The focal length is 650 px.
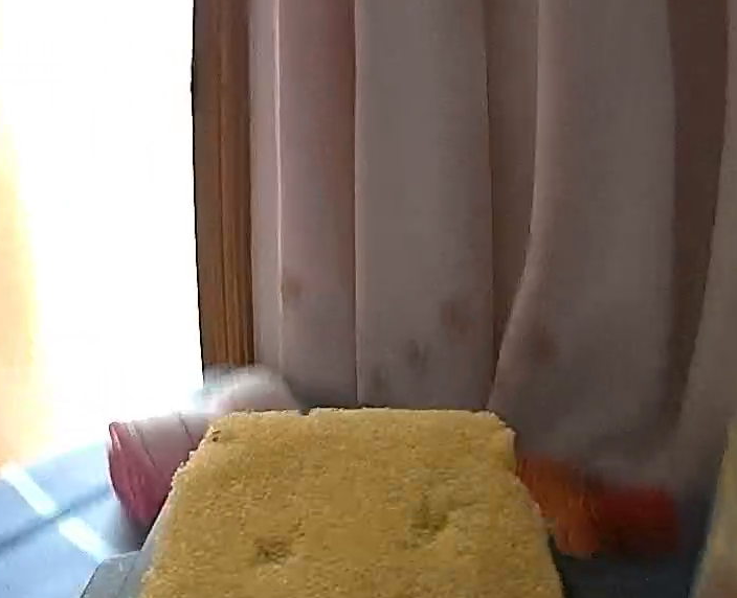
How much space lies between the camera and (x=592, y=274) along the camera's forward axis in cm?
30.5

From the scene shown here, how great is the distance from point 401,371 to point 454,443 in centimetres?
28.5

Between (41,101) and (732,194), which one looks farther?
(41,101)

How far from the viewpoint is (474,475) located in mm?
94

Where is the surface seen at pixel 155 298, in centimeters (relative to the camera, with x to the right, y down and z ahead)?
(-34.6, -0.3, 101.1)

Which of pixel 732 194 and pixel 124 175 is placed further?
pixel 124 175

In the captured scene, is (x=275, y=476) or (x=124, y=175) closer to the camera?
(x=275, y=476)

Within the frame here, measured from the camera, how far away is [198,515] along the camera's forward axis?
0.090 metres

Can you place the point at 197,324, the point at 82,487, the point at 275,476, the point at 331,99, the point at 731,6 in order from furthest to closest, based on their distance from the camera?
1. the point at 197,324
2. the point at 331,99
3. the point at 82,487
4. the point at 731,6
5. the point at 275,476

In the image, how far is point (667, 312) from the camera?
0.988 ft

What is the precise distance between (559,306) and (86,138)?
94.9cm

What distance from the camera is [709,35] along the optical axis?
0.252 metres

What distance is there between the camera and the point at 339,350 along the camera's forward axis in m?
0.406

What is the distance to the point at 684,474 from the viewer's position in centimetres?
31.4

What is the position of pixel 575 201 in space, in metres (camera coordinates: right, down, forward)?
(0.097, -0.047, 0.291)

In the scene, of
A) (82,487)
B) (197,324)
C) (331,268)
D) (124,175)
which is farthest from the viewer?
(124,175)

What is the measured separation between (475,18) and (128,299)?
34.95 inches

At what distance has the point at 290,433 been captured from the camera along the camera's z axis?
0.109 metres

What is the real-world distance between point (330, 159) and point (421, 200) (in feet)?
0.190

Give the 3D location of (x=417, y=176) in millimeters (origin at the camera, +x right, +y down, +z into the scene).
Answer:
(26, -65, 338)

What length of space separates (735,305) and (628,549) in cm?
12.7

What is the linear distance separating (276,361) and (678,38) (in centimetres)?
34.1

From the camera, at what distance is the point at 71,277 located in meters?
1.127
